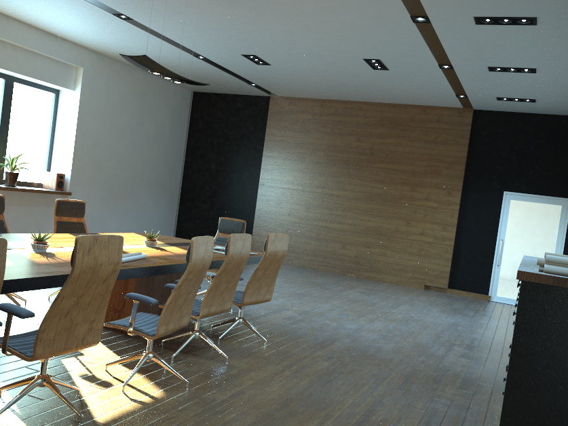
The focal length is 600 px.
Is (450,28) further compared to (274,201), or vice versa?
(274,201)

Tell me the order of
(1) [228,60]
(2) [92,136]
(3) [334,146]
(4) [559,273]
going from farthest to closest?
(3) [334,146]
(2) [92,136]
(1) [228,60]
(4) [559,273]

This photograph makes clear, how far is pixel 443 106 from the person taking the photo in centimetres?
1212

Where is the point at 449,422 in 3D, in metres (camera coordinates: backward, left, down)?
(-4.39, -1.22, 1.54)

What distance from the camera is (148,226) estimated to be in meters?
13.6

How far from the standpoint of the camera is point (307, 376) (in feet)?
16.7

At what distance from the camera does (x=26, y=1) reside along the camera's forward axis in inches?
333

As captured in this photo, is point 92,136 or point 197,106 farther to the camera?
point 197,106

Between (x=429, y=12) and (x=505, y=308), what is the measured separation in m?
6.36

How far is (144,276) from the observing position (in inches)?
185

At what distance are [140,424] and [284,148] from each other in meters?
10.2

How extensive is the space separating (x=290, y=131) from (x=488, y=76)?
5165 millimetres

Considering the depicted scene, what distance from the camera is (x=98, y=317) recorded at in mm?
3741

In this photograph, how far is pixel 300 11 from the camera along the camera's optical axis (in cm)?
723

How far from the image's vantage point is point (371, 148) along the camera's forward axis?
12.7 meters

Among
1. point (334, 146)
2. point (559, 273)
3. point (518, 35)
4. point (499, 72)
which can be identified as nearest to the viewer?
point (559, 273)

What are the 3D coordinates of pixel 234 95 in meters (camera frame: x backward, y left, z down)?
(-14.07, 1.15, -2.73)

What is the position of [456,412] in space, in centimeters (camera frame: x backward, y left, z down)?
(-463, -134, 155)

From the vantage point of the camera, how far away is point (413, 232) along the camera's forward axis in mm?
12281

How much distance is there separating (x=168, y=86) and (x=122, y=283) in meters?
8.65

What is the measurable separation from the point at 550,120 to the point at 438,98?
2202 millimetres

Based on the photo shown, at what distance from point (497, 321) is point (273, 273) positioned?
482 cm

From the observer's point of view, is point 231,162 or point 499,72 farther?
point 231,162
